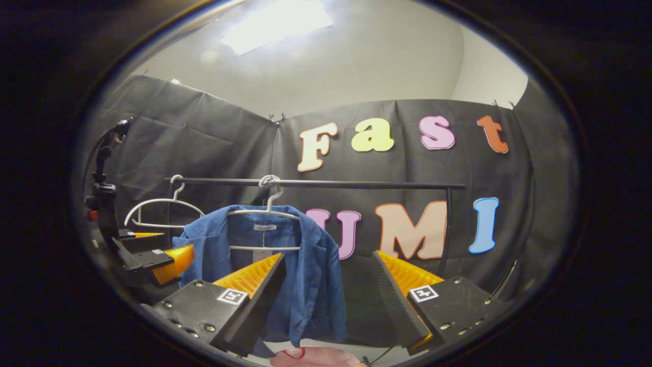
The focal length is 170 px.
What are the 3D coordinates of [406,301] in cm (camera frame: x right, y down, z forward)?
(4.4, 7.1, 6.0)

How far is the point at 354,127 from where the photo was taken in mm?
893

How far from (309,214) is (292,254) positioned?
488mm

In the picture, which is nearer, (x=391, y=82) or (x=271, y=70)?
(x=391, y=82)

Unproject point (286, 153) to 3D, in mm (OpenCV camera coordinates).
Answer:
(-278, -264, 1063)

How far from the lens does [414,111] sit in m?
0.752

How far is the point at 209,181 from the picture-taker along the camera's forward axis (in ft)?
1.164

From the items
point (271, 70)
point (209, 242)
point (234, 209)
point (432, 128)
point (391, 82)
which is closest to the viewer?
point (209, 242)

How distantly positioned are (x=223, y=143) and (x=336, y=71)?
126.8 centimetres

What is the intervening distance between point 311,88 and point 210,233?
1.547 meters

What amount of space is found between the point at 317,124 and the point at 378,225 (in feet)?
2.677

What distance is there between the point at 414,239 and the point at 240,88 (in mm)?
2234

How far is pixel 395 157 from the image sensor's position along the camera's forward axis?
0.740 m

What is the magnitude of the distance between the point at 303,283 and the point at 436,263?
597 millimetres

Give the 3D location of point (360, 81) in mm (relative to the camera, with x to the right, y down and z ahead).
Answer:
(286, -1020, 1081)

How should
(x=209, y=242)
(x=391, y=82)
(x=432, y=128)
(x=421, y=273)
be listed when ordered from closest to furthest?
(x=421, y=273), (x=209, y=242), (x=432, y=128), (x=391, y=82)

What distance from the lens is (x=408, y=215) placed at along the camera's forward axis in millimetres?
634

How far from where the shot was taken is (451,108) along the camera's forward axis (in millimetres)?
644

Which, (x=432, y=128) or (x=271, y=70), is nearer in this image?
(x=432, y=128)

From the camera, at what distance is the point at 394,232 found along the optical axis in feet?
2.087

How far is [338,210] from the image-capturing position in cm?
78.6

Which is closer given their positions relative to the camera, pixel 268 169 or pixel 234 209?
pixel 234 209

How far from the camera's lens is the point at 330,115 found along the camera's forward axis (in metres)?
1.005
